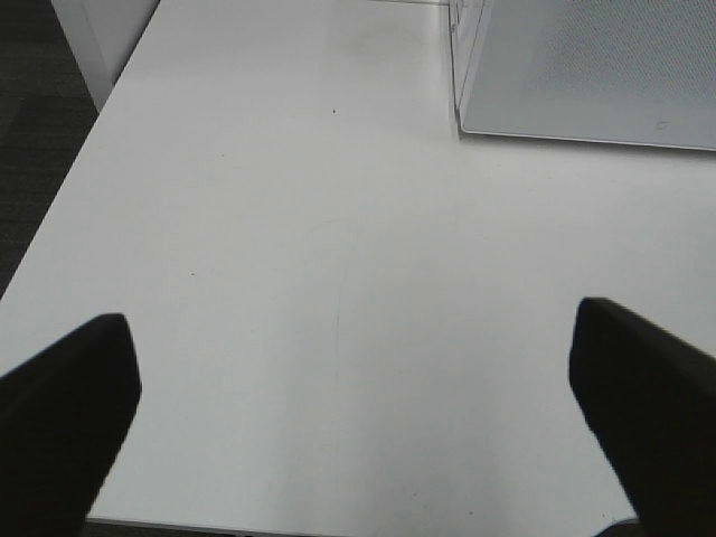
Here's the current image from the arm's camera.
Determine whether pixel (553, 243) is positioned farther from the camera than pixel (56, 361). yes
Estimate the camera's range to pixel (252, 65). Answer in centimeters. 59.9 cm
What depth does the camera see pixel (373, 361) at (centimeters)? 39.1 cm
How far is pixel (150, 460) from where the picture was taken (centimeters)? 34.6 cm
